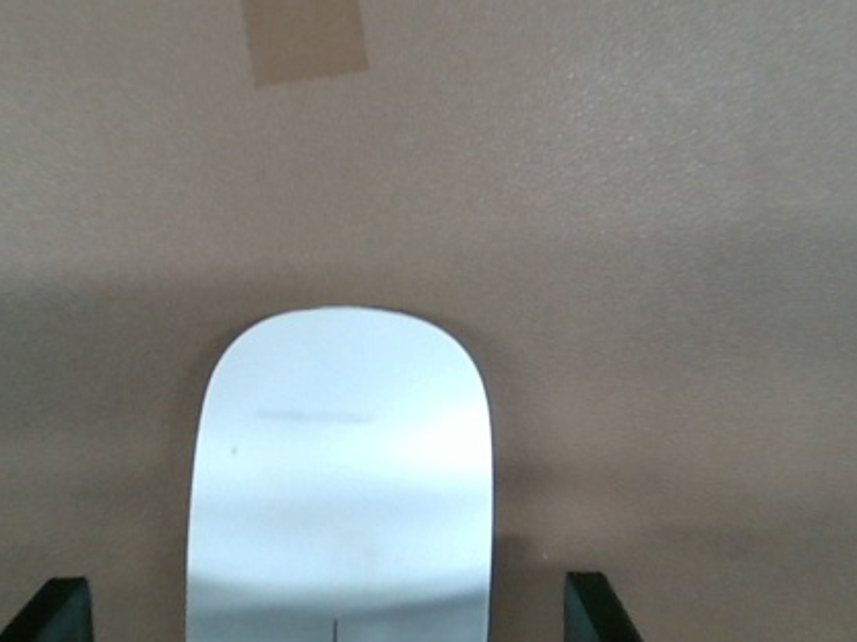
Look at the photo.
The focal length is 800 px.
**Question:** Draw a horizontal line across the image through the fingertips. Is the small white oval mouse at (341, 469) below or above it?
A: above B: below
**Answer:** A

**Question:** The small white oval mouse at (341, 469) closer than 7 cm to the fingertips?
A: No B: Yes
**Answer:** B

